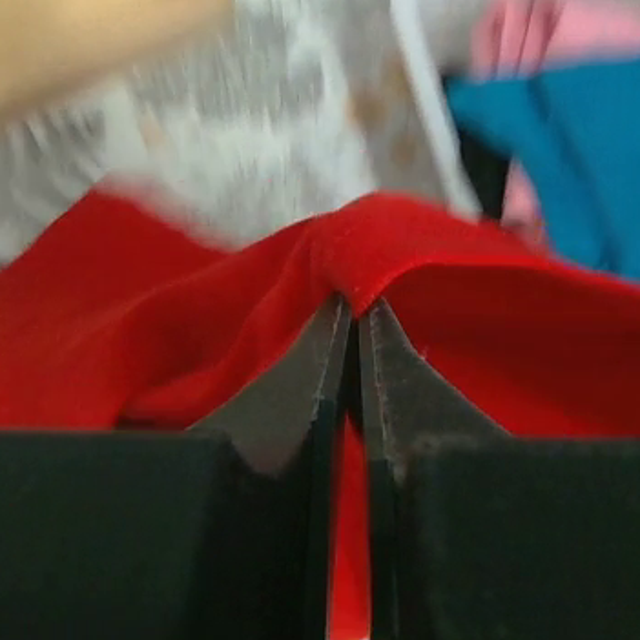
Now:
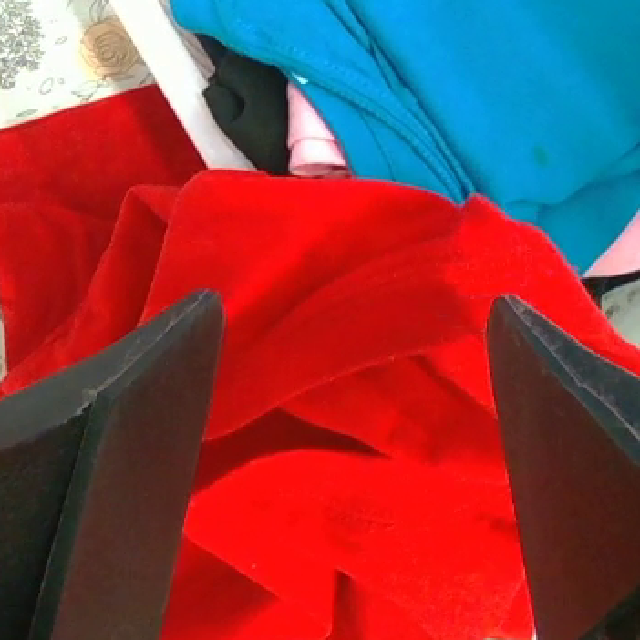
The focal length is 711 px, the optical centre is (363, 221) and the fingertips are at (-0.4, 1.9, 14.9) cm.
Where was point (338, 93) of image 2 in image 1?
[541, 177]
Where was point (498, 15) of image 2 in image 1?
out of view
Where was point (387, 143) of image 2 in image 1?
[566, 212]
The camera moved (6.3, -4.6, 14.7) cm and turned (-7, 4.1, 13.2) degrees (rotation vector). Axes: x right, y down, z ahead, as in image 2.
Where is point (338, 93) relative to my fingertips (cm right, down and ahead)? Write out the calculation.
Match in image 1: (541, 177)
Lens distortion: small
Corrected for the turn = (541, 177) rotated by (7, -4.1, -13.2) degrees = (466, 57)
Parallax in x = 466 - 338 = 128 px
Pixels from centre = 466 - 363 = 103 px
Depth = (focal length · move right - pixels from centre · move ahead) / parallax = (711 · 6.3 - 103 · 14.7) / 128 = (4479.3 - 1514.1) / 128 = 2965.2 / 128 = 23.2 cm
Right of the camera = (x - centre x) · depth / focal length = (338 - 363) · 23.2 / 711 = -0.8 cm
Down from the camera = (y - centre y) · depth / focal length = (93 - 221) · 23.2 / 711 = -4.2 cm
From the fingertips = (right, down, depth) - fingertips = (-0.8, -4.2, 23.2) - (-0.4, 1.9, 14.9) = (-0.4, -6.1, 8.3) cm
Would the fingertips close on that exact spot? no
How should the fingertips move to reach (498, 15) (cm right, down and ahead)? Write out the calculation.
Match in image 1: out of view, so can't triangulate
Estimated depth ≈ 25.2 cm
Right of the camera = (x - centre x) · depth / focal length = (498 - 363) · 25.2 / 711 = 4.8 cm
Down from the camera = (y - centre y) · depth / focal length = (15 - 221) · 25.2 / 711 = -7.3 cm
From the fingertips = (right, down, depth) - fingertips = (4.8, -7.3, 25.2) - (-0.4, 1.9, 14.9) = (5.2, -9.2, 10.3) cm
Would the fingertips close on that exact spot? no
